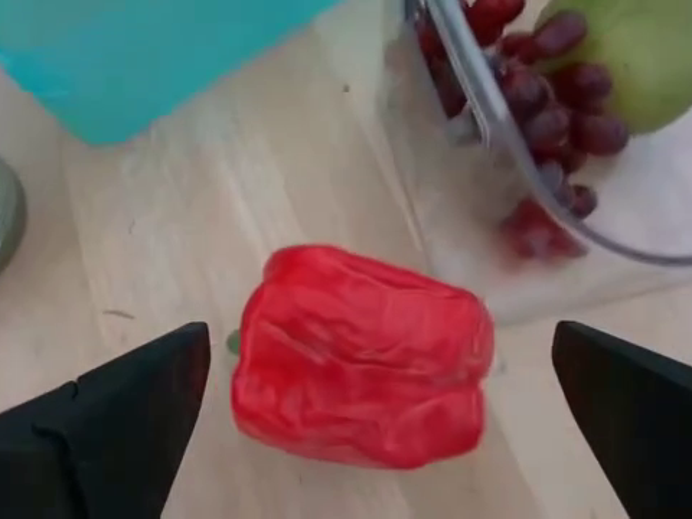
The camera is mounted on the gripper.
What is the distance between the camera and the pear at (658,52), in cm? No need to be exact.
18 cm
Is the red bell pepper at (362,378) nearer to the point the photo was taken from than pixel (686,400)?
no
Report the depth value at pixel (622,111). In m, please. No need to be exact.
0.19 m
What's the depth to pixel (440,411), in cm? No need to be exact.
13 cm
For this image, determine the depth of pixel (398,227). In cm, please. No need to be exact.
21 cm
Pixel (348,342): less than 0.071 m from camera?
no
